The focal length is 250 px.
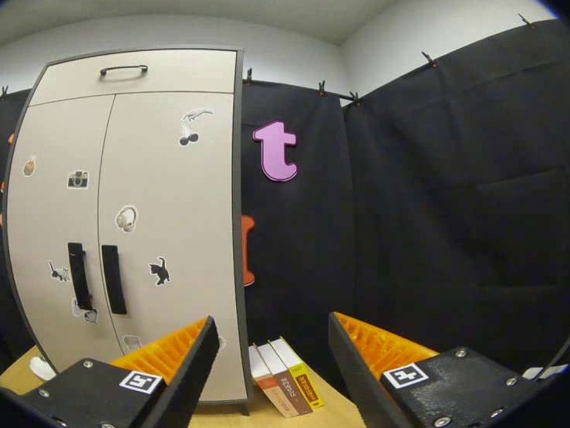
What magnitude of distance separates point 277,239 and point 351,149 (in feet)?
1.945

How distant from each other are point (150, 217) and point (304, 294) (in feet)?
2.276

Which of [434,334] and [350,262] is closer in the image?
[434,334]

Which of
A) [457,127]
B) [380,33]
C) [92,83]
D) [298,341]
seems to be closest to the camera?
[92,83]

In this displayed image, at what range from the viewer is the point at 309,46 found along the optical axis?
1.579m

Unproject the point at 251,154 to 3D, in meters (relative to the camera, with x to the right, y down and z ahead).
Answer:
(-0.121, -0.249, 0.875)

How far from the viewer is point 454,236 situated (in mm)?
677

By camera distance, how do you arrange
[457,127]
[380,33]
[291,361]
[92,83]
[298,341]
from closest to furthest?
1. [92,83]
2. [291,361]
3. [457,127]
4. [298,341]
5. [380,33]

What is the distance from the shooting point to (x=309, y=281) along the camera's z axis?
0.910 meters

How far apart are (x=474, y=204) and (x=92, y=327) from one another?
3.500 ft

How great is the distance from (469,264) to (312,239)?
23.31 inches

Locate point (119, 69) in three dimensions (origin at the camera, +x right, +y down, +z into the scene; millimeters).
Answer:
(-362, -360, 357)

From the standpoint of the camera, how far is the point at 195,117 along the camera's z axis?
41.6 cm

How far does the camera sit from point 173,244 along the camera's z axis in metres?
0.393

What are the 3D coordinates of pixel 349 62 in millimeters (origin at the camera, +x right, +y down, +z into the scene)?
(553, -1367, 1579)

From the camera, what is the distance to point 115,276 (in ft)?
1.059

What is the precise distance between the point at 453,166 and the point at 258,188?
0.702 m

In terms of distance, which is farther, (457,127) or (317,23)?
(317,23)

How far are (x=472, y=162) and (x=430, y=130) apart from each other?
223 millimetres

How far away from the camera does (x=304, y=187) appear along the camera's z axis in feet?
3.084

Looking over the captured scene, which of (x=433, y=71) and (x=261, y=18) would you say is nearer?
(x=433, y=71)

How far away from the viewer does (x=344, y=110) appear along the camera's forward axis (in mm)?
1111

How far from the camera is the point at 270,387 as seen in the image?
0.429 m
